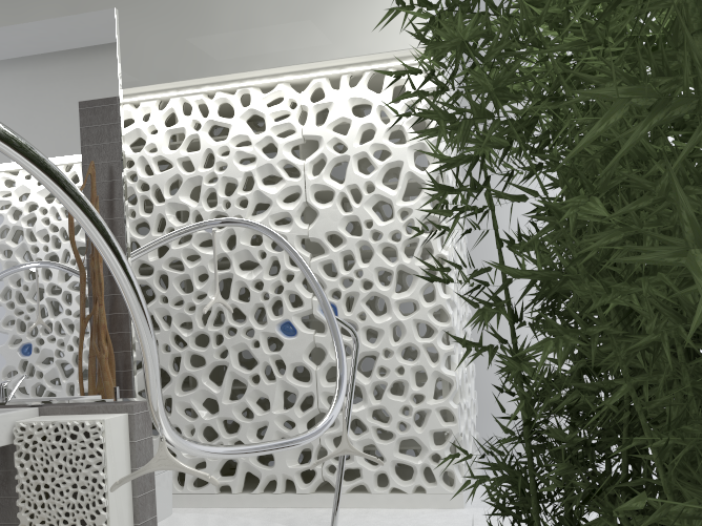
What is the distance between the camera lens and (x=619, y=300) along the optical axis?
1.71 metres

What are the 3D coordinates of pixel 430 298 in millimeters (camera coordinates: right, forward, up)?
(647, 7682, -294)

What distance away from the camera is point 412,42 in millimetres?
6234

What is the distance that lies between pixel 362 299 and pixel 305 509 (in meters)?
1.56

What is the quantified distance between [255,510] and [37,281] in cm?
273

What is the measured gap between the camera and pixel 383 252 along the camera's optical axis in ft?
22.9

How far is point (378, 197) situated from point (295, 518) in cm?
232

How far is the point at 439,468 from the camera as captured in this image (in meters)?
6.47

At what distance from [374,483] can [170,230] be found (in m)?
2.46

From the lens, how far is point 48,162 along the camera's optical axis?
7.48ft

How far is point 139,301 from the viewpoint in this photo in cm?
282

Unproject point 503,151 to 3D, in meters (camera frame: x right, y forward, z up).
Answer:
(0.43, 2.70, 0.32)

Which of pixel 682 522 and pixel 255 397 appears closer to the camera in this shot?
pixel 682 522

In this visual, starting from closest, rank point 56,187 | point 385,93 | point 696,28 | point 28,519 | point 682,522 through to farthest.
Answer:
point 696,28 < point 682,522 < point 56,187 < point 28,519 < point 385,93

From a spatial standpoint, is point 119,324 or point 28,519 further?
point 119,324

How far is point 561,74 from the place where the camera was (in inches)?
102

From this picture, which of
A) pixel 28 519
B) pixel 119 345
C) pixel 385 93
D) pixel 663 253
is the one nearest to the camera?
pixel 663 253

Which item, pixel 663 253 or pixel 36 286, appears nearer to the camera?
pixel 663 253

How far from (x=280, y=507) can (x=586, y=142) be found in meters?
6.01

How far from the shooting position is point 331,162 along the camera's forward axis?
6760 millimetres

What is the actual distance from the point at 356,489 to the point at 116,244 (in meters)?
4.56

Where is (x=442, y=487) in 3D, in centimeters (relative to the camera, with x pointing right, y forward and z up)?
(64, 646, -156)

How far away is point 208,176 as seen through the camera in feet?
22.9
